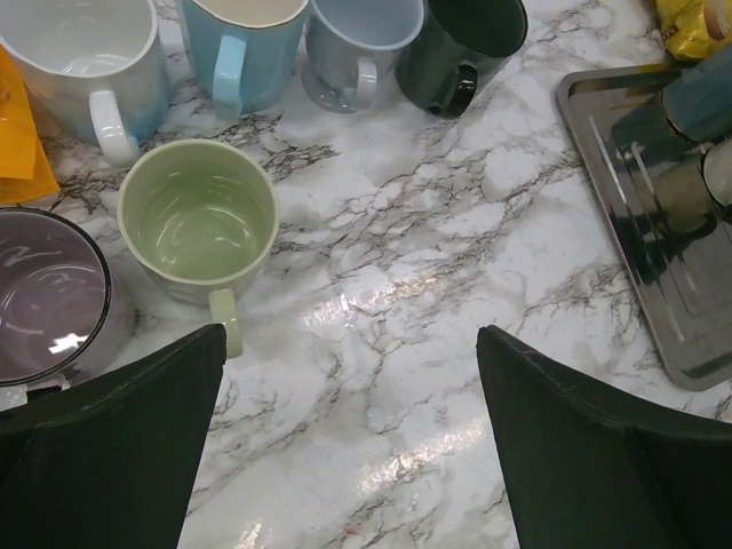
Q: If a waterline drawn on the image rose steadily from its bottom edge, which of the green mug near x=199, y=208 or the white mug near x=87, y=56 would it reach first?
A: The green mug.
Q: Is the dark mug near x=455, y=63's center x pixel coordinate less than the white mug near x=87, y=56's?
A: No.
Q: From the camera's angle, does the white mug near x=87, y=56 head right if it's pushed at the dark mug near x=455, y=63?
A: Yes.
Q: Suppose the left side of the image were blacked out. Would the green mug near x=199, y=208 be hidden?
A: Yes.
